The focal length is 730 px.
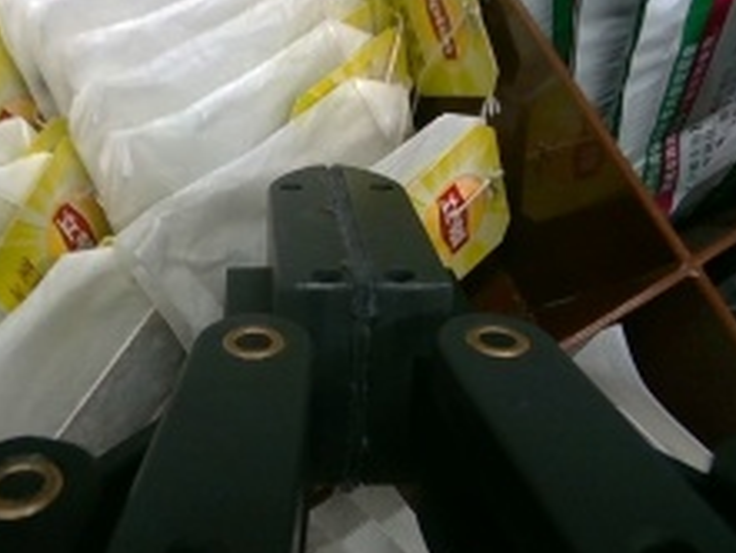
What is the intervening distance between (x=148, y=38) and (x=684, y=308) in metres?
0.088

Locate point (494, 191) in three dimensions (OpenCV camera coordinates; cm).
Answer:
(2.1, -1.5, 12.6)

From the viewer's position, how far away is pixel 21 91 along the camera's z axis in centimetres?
11.2

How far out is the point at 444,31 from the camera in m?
0.122

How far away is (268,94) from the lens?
0.114 meters

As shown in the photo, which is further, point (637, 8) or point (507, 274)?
point (507, 274)

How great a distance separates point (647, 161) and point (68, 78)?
0.336 ft

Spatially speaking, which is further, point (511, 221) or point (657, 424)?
point (511, 221)

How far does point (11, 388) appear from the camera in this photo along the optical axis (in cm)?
10.0

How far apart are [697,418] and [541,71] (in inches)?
2.17

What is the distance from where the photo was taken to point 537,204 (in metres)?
0.123

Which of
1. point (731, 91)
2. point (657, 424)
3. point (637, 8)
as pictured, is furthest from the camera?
point (731, 91)

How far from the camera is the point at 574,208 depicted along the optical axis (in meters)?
0.116

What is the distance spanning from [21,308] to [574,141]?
0.085 m

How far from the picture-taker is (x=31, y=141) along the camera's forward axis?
0.110m

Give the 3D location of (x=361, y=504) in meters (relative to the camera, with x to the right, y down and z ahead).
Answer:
(-0.001, 0.033, 0.106)

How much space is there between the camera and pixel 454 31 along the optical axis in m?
0.120

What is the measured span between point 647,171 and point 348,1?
6.3 centimetres

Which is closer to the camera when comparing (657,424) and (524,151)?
(657,424)

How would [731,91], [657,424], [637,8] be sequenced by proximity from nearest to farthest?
1. [657,424]
2. [637,8]
3. [731,91]

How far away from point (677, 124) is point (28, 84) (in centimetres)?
11.3

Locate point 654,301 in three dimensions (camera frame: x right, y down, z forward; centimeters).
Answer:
(4.1, 0.3, 11.0)

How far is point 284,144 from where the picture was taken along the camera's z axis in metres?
0.115
